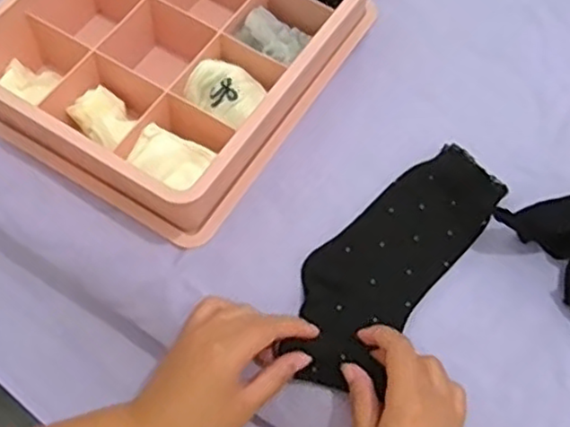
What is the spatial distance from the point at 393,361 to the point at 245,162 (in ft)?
0.659

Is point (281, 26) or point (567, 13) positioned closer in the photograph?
point (281, 26)

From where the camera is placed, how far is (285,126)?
568 millimetres

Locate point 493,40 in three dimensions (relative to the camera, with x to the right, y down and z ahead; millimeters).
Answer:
(192, -159, 631)

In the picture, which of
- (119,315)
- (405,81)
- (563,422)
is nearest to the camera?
(563,422)

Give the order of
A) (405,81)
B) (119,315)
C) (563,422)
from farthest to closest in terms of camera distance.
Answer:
1. (405,81)
2. (119,315)
3. (563,422)

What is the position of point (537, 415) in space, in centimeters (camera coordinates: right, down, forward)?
(17.7, 14.2, 48.5)

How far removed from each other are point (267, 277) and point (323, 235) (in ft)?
0.180

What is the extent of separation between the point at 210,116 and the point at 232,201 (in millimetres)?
68

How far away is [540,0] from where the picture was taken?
64.9 cm

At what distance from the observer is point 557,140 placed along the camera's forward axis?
0.587 metres

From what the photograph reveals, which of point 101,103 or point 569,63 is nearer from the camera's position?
point 101,103

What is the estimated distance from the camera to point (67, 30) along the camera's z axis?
23.37 inches

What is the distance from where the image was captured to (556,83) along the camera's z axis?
0.614 m

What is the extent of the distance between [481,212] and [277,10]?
0.781 feet

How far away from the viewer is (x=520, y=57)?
625 mm

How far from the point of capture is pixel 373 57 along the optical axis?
1.996ft

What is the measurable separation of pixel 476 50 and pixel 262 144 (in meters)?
0.226

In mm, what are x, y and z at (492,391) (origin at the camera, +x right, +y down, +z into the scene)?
(148, 127, 491)

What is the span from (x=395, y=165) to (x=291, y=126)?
0.092 meters

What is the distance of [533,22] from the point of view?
63.8 cm

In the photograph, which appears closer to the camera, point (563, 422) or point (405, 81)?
point (563, 422)

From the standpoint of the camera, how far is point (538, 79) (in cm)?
61.7
